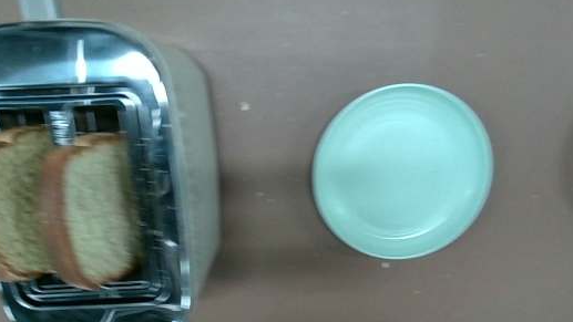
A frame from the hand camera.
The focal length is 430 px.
(1) the pale-green plate how wide
Roughly is fine. Say it as you would aloud.
Solution: twenty centimetres
(2) How far into the scene is the beige toaster, counting from the camera? Roughly is fine. Say it as you would aloud.
Solution: thirty-five centimetres
